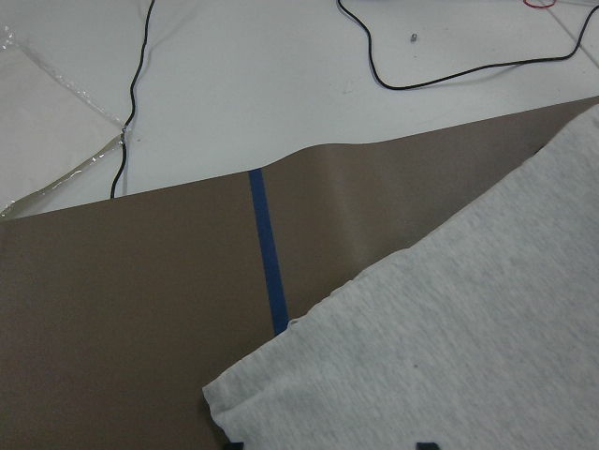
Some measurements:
Of the spot at (593,45) and the spot at (496,397), the camera is farther from the spot at (593,45).
